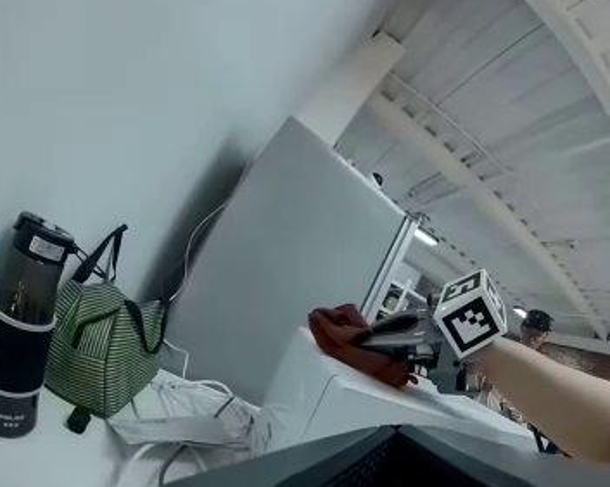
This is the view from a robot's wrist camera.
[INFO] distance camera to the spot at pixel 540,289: 113.2 inches.
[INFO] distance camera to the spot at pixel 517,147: 65.2 inches.
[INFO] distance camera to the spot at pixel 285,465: 2.6 inches.
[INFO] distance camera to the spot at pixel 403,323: 12.8 inches.
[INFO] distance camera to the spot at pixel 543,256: 88.3 inches.
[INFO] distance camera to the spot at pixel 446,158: 86.1 inches.
